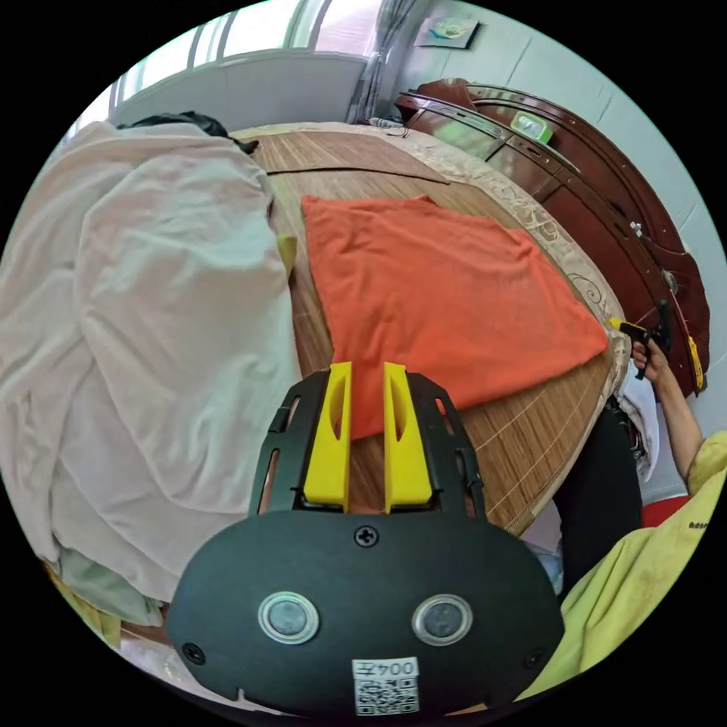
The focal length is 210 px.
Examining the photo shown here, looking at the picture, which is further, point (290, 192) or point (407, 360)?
point (290, 192)

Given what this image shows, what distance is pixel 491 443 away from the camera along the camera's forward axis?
19.7 cm

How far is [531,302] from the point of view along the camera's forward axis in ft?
0.958

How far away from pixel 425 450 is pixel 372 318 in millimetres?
166

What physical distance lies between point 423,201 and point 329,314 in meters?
0.371

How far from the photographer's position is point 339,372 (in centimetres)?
11.2

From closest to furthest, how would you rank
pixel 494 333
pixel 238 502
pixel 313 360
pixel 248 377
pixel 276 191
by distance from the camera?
pixel 238 502 < pixel 248 377 < pixel 313 360 < pixel 494 333 < pixel 276 191

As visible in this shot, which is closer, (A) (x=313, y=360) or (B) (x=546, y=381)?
(A) (x=313, y=360)

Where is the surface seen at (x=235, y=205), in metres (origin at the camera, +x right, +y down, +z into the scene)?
(-0.166, -0.209, 0.193)

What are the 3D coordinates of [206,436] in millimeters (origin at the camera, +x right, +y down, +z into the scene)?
(-112, 47, 122)

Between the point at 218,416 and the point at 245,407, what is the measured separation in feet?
0.073

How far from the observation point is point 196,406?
0.411 feet

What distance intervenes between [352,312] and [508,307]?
0.234 meters

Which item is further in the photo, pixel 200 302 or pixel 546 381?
pixel 546 381

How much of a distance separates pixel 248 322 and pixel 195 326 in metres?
0.047

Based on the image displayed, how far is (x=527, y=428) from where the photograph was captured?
212 millimetres

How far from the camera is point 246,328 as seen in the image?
6.48 inches

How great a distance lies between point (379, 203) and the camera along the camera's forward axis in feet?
1.044

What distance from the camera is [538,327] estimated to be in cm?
27.0

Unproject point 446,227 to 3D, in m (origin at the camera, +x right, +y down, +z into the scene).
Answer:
(0.151, -0.266, 0.333)

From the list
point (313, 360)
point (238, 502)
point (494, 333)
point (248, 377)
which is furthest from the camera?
point (494, 333)

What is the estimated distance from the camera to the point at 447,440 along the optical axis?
78 mm

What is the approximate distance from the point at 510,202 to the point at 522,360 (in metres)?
0.756
